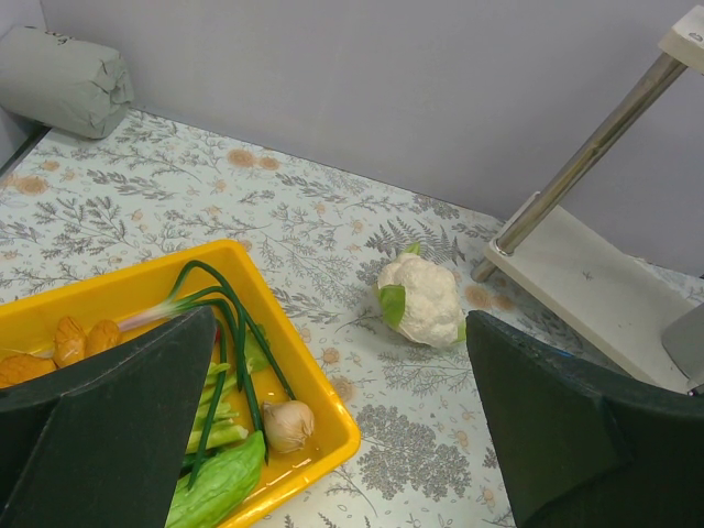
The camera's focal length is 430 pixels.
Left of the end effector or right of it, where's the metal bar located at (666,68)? right
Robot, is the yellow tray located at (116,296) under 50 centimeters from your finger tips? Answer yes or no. yes
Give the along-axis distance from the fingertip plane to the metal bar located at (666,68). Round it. 29 centimeters
